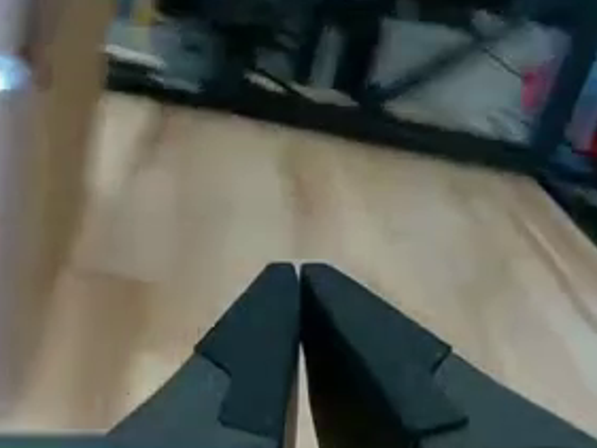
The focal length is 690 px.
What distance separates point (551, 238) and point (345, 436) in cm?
54.7

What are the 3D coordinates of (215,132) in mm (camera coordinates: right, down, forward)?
(-75, -82, 608)

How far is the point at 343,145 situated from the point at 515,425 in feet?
1.976

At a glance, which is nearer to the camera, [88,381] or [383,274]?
[88,381]

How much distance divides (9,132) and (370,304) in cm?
21.1

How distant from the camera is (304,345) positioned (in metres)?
0.094

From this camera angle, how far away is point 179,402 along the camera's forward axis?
6.3cm

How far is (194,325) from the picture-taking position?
1.226 ft

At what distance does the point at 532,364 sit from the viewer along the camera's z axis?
427 millimetres

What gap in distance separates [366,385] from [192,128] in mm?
546

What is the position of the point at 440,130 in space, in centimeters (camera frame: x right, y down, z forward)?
(14.5, -9.8, 72.3)

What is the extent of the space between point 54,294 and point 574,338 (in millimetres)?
325

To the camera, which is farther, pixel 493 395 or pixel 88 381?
pixel 88 381

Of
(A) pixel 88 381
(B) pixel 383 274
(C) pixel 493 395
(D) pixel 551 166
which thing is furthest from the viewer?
(D) pixel 551 166

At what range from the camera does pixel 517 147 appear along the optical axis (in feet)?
2.432

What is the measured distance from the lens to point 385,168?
24.78 inches

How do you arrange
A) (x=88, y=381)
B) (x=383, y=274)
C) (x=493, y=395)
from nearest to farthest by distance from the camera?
(x=493, y=395)
(x=88, y=381)
(x=383, y=274)

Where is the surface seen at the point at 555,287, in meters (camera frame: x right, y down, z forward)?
(0.184, 0.045, 0.518)

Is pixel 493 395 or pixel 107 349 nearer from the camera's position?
pixel 493 395

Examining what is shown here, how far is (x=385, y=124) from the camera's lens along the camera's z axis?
70.6cm

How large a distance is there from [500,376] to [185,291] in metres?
0.185

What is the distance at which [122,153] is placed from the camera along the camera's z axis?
0.525 m

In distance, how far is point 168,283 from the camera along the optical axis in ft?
1.313
